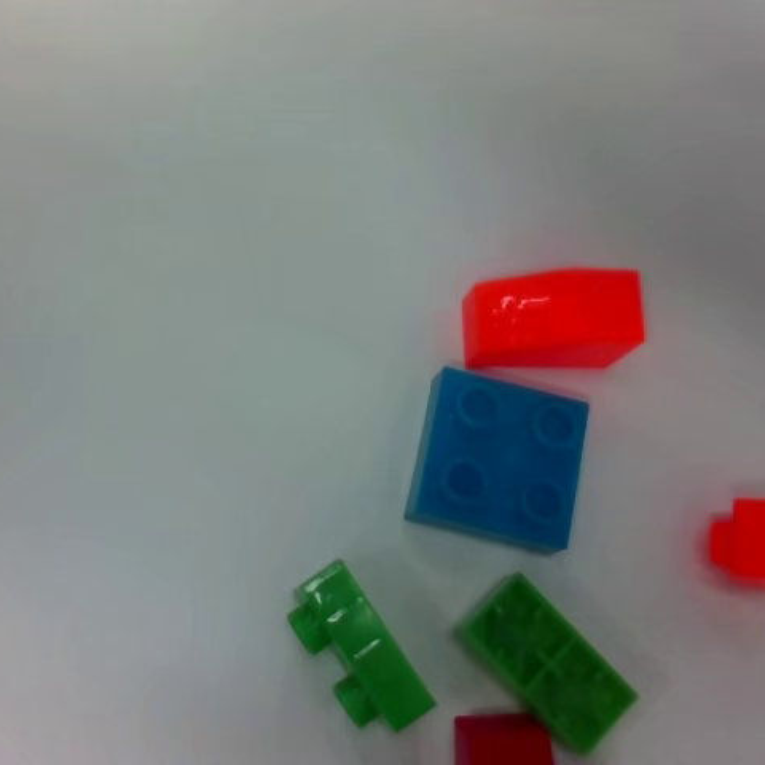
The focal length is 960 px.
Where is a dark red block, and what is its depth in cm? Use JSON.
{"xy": [504, 740], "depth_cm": 17.8}
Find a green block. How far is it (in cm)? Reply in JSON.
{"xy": [545, 662], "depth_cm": 18.2}
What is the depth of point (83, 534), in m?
0.190
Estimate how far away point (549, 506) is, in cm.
19.0
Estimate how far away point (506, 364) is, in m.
0.205
